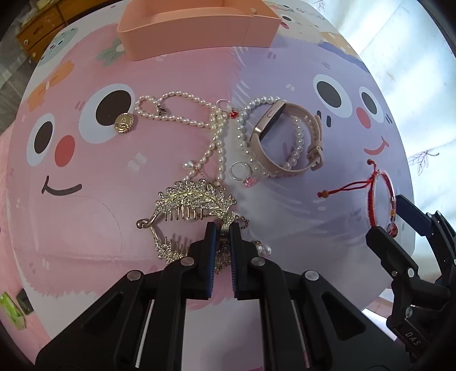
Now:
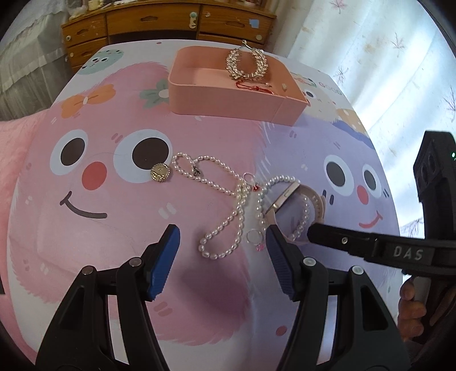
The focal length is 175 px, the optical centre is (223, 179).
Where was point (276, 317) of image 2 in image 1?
[282, 265]
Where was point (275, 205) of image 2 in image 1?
[258, 129]
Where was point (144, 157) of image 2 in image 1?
[107, 114]
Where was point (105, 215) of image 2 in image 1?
[80, 187]
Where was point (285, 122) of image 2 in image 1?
[260, 44]
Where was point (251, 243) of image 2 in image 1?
[238, 179]
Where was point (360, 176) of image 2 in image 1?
[358, 98]
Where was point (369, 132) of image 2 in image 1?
[361, 56]
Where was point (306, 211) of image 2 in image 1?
[299, 134]
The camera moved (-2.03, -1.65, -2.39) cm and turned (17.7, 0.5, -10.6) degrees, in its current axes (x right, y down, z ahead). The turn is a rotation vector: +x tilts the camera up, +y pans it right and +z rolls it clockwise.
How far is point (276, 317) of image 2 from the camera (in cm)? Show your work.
Match in image 1: (282, 265)
Lens distortion: too large to triangulate
Estimated depth ≈ 12.7 cm
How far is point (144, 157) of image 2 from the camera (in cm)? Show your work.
Match in image 1: (107, 114)
Lens distortion: too large to triangulate
Estimated depth ≈ 17.5 cm
